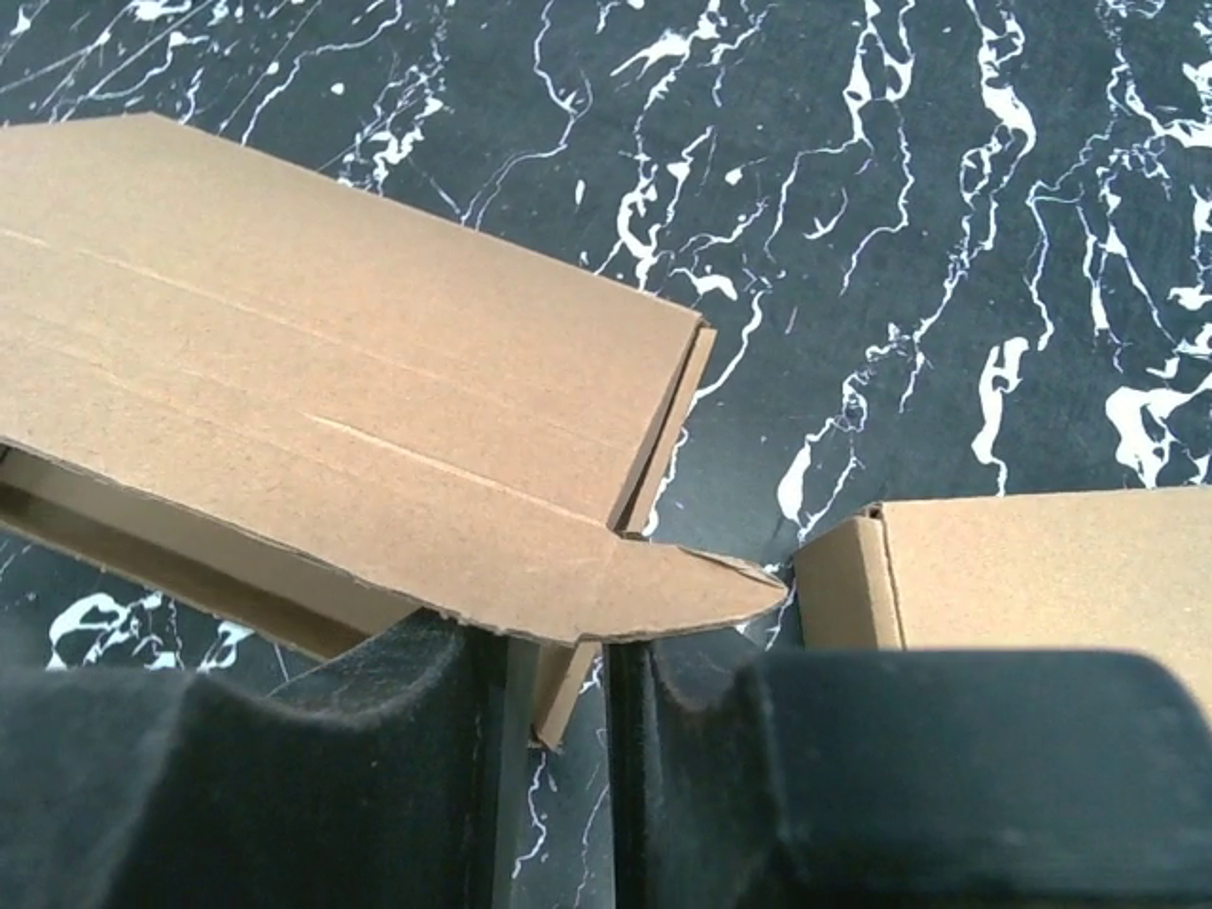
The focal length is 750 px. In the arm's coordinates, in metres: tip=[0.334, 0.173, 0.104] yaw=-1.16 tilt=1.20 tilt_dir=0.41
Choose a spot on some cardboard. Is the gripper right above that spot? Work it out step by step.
Cardboard: at (300, 402)
Spot straight below the gripper: (566, 545)
Offset right in the picture: about -0.042 m
Offset up in the picture: about 0.015 m
Picture right, in the arm's axes = (cos(yaw), sin(yaw)) = (cos(-1.16), sin(-1.16)) = (0.399, -0.917)
Picture up, in the arm's axes = (-sin(yaw), cos(yaw)) = (0.917, 0.399)
Move = offset right * picture right + offset up * picture up = -0.042 * (0.399, -0.917) + 0.015 * (0.917, 0.399) = (-0.003, 0.044) m
Goal = tip + move = (0.334, 0.173) + (-0.003, 0.044) = (0.331, 0.217) m
Length of the move = sqrt((-0.003)^2 + 0.044^2) = 0.044 m
Lined up (within 0.02 m)? 0.044 >= 0.02, so no
